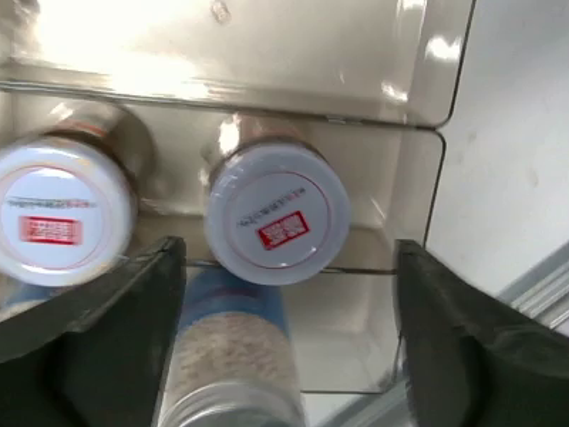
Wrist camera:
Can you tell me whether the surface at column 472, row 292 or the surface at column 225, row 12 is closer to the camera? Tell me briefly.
The surface at column 472, row 292 is in front.

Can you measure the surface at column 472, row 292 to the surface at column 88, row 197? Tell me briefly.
About 0.166 m, straight-line.

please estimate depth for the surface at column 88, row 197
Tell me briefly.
It's 0.223 m away.

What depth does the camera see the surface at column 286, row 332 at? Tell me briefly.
Somewhere near 0.271 m.

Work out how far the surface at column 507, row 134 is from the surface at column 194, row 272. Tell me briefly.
roughly 0.205 m

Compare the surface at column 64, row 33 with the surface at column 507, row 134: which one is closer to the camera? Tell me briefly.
Should be the surface at column 64, row 33.

